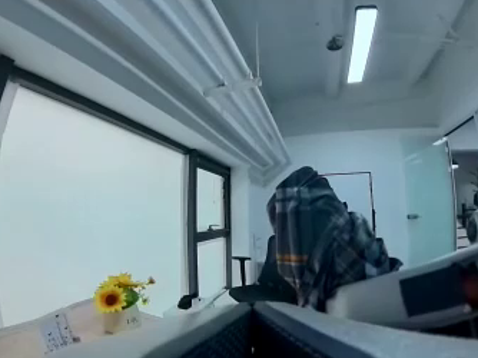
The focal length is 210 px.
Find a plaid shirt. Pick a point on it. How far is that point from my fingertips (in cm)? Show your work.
Where the fingertips would meet: at (258, 290), depth ≈ 11.0 cm
Plaid shirt: at (329, 247), depth ≈ 14.0 cm
Ahead = object depth − fingertip depth = 14.0 − 11.0 = 3.0 cm
Right of the fingertips ≈ 5.1 cm
Down from the fingertips ≈ -1.5 cm
Distance = √(ahead² + right² + down²) = √(3.0² + 5.1² + (-1.5)²) = 6.1 cm
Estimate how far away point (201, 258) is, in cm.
224.3
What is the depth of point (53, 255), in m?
0.89
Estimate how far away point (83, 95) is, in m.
1.01
